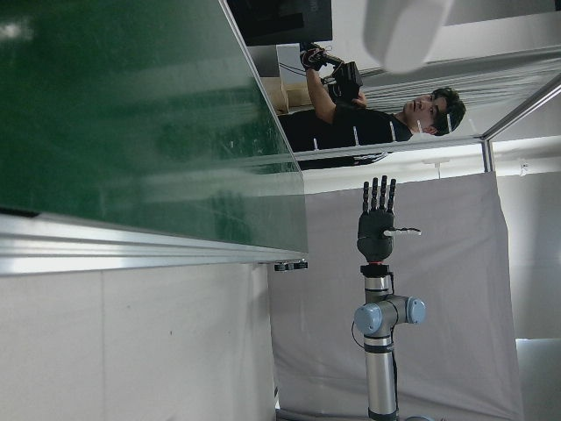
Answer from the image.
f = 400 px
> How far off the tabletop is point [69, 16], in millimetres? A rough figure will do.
0mm
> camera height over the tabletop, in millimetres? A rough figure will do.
101mm
